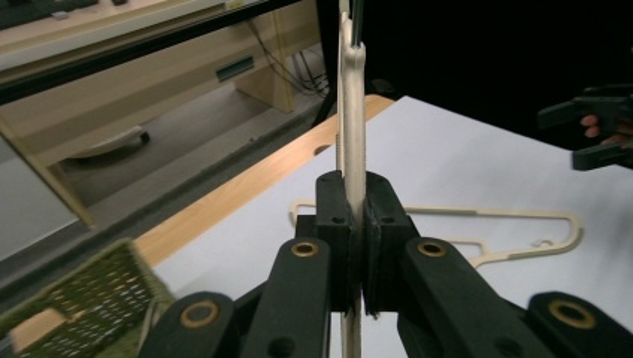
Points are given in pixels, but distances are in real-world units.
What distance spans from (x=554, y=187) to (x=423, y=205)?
20.6 cm

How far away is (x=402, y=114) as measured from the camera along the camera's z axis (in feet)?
2.28

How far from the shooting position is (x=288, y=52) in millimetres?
1743

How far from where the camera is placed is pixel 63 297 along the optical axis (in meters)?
0.33

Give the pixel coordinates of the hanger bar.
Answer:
(351, 112)

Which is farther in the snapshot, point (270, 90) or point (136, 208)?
point (270, 90)

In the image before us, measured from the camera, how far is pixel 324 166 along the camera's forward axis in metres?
0.59

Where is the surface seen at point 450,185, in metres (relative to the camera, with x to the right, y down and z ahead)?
(0.217, 0.011, 0.527)

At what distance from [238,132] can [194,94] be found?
14.82 inches

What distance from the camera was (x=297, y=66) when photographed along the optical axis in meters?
2.01

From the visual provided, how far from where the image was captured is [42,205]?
48.37 inches

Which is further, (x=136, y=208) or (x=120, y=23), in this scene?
(x=136, y=208)

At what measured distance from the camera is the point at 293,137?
1.74 metres

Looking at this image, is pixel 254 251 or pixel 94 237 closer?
pixel 254 251

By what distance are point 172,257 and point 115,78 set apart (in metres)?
1.08

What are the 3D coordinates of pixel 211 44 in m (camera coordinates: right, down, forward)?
(-0.472, -0.604, 1.441)

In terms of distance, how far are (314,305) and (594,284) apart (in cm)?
47.6

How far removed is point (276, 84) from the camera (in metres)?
1.85
